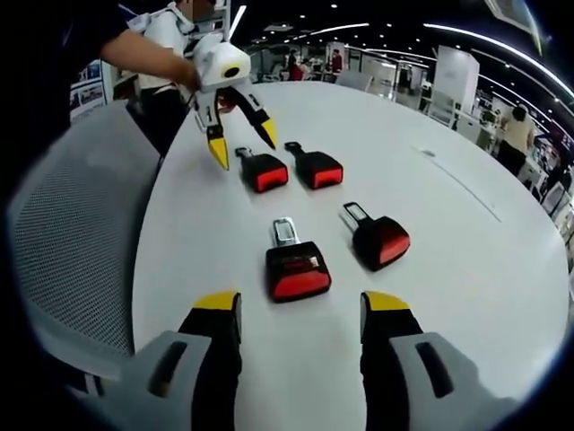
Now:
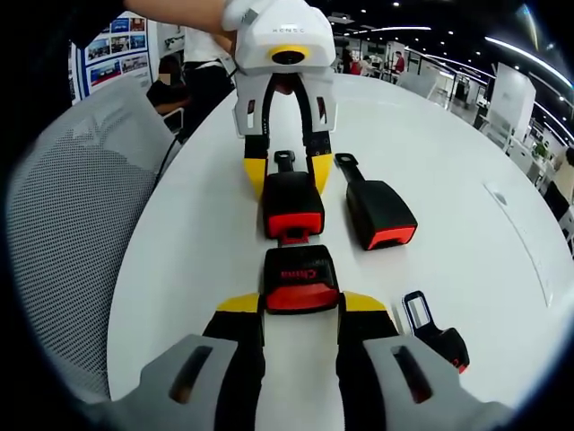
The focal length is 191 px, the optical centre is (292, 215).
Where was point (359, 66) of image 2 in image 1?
[300, 71]
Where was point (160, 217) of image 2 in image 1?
[167, 203]
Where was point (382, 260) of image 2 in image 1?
[325, 193]
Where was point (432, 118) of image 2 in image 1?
[365, 106]
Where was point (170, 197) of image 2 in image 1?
[170, 190]
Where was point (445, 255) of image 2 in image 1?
[372, 187]
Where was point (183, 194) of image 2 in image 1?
[180, 186]
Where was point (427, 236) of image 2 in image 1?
[356, 179]
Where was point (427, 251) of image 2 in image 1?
[357, 186]
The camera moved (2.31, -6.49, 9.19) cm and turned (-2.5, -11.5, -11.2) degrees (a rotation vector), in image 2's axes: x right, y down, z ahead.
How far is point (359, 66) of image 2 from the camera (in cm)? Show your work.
In image 1: (300, 71)
Lens distortion: too large to triangulate
Estimated depth ≈ 313.7 cm
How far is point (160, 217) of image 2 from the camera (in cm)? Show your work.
In image 1: (167, 203)
Lens distortion: too large to triangulate
Estimated depth ≈ 18.5 cm
